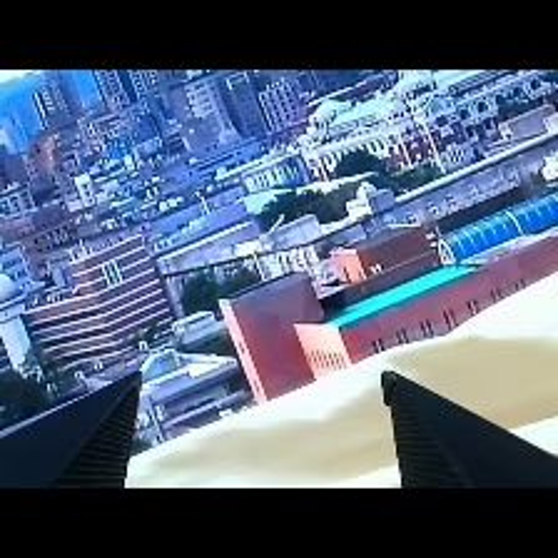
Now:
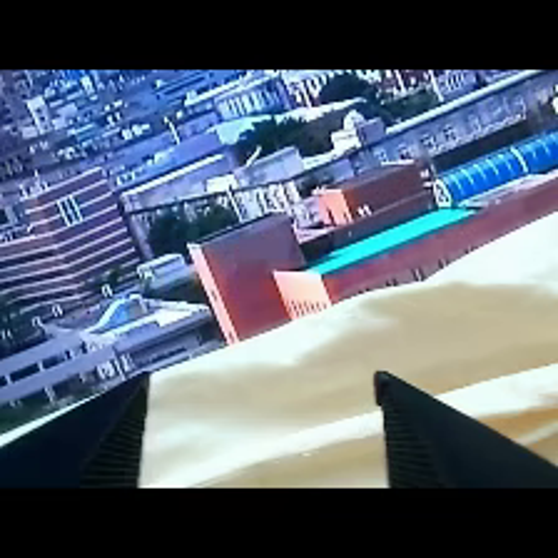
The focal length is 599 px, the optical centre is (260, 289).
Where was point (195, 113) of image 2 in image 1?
[224, 187]
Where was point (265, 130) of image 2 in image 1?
[286, 201]
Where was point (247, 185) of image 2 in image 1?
[271, 249]
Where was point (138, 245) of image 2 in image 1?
[172, 305]
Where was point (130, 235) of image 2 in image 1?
[165, 296]
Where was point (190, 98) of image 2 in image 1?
[220, 173]
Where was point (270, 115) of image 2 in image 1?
[291, 188]
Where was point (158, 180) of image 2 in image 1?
[191, 246]
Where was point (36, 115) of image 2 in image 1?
[81, 190]
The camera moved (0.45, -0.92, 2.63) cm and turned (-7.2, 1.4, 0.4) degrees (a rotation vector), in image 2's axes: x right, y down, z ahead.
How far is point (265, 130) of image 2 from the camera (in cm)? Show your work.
Match in image 1: (286, 201)
Lens distortion: small
With the camera's turn undone = (286, 201) rotated by (7.2, -1.4, -0.4) degrees = (271, 122)
Disparity in y = 122 - 130 = -8 px, too small to triangulate
Estimated depth ≈ 30.0 cm
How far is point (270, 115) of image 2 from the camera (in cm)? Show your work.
Match in image 1: (291, 188)
Lens distortion: small
With the camera's turn undone = (291, 188) rotated by (7.2, -1.4, -0.4) degrees = (276, 108)
Disparity in y = 108 - 115 = -7 px, too small to triangulate
Estimated depth ≈ 29.9 cm
